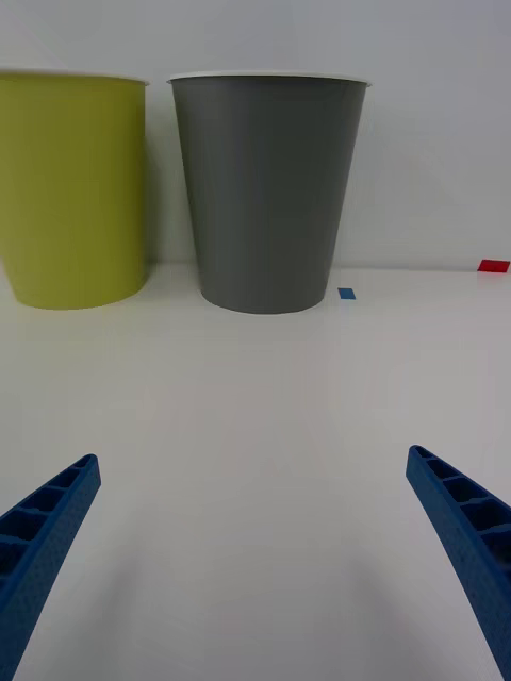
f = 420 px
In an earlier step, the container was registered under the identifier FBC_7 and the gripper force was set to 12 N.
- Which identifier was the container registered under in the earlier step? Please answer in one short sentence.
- The container was registered under the identifier FBC_7.
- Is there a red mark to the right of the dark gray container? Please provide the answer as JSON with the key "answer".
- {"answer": "yes"}
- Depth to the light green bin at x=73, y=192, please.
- 40.8cm
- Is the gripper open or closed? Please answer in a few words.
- The gripper is open.
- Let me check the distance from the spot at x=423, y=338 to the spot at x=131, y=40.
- 47.4cm
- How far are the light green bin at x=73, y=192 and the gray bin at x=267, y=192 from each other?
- 19.1cm
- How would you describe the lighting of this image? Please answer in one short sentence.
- The scene is evenly lit, with only soft shadows on the white surface.
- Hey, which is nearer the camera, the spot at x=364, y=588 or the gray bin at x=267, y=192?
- the spot at x=364, y=588
